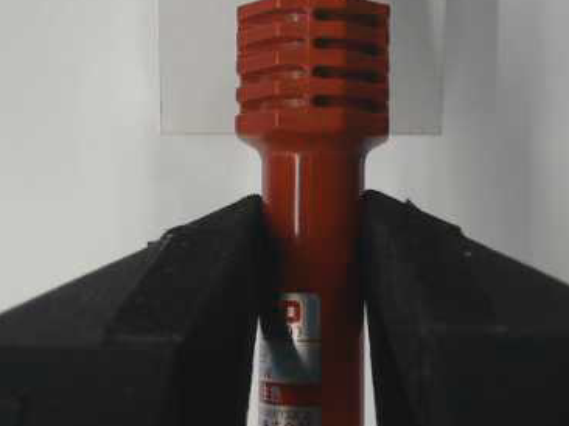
### If I'm looking through this camera, how far away is the soldering iron at (311, 148)?
A) 32 cm
B) 15 cm
B

### Which one is more in the foreground, point (333, 67) or point (451, 118)?
A) point (451, 118)
B) point (333, 67)
B

### Based on this photo, what's the distance between point (97, 86) and the soldering iron at (311, 148)?
A) 8 cm
B) 16 cm
A

